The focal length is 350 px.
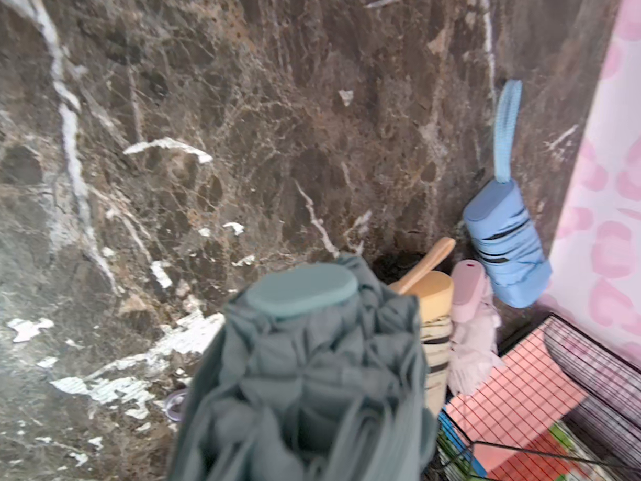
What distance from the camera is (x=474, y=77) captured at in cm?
27.0

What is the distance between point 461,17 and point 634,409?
551 millimetres

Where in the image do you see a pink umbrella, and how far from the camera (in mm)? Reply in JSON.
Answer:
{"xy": [470, 306], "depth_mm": 306}

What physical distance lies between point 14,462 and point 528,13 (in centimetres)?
45.0

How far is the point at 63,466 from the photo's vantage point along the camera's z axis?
0.224 meters

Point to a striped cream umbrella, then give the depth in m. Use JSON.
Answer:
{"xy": [433, 301], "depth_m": 0.250}

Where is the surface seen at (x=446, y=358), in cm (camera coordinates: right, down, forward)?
(10.2, 9.1, 28.1)

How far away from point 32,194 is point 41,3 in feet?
0.239

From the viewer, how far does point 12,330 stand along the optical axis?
0.581 feet

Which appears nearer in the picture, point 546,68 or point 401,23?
point 401,23

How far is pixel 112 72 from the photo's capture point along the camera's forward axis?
159 mm

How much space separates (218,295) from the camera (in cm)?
23.2

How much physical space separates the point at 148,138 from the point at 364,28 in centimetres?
13.3

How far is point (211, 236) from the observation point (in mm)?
213

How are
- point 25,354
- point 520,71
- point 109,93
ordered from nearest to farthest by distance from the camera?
point 109,93
point 25,354
point 520,71

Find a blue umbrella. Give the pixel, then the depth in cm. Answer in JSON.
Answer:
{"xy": [504, 248], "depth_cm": 33.3}

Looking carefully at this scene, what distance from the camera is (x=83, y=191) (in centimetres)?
17.0

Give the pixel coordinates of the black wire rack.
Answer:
(640, 416)

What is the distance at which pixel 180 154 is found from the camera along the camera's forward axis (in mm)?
186

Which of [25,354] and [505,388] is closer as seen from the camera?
[25,354]

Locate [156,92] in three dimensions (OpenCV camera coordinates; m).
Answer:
(-0.078, -0.065, 0.170)
